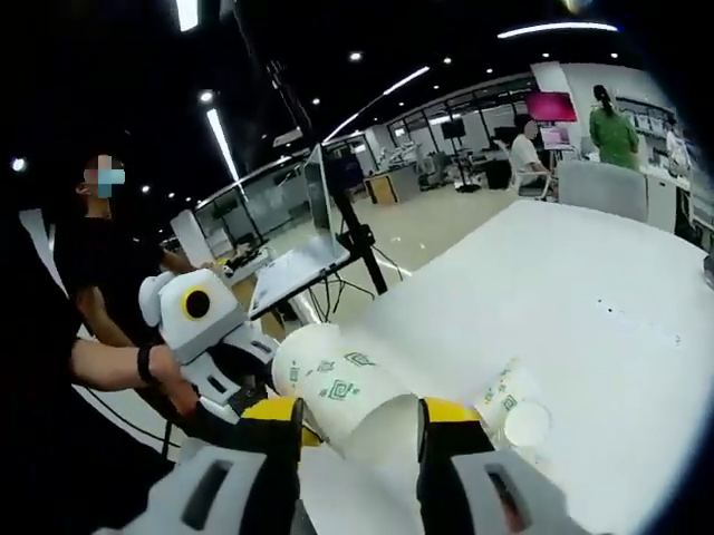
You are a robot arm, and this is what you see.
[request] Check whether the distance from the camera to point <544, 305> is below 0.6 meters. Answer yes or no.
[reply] yes
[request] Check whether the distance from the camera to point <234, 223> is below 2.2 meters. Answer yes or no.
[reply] no
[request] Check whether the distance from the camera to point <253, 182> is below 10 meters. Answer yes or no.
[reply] yes
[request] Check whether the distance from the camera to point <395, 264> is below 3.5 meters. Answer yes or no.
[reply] yes
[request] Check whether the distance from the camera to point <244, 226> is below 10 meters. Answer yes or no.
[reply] yes
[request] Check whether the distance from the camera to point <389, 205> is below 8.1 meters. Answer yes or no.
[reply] yes
